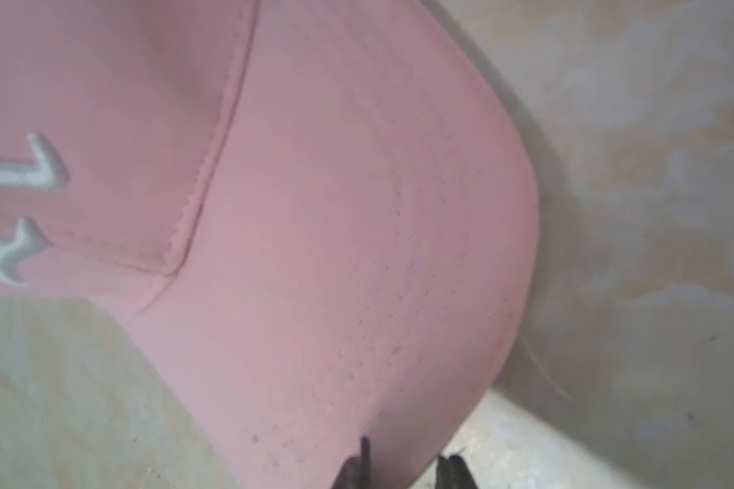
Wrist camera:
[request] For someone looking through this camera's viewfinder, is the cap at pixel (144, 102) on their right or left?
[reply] Left.
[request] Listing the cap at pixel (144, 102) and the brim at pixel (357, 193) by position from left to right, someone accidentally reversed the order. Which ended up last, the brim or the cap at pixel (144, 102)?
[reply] The cap.
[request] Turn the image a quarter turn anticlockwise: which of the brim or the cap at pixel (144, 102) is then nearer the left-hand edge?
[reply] The cap.
